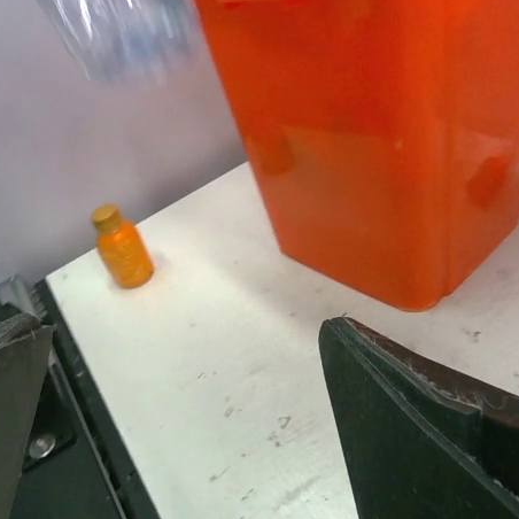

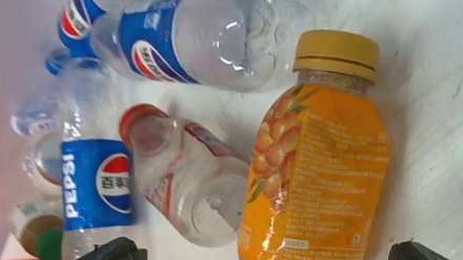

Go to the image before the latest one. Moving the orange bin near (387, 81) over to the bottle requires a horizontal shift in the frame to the left.
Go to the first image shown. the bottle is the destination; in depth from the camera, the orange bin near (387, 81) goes farther
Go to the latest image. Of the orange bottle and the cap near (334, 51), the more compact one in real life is the cap.
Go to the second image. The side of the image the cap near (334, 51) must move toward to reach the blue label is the left.
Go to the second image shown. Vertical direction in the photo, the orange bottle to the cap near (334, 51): up.
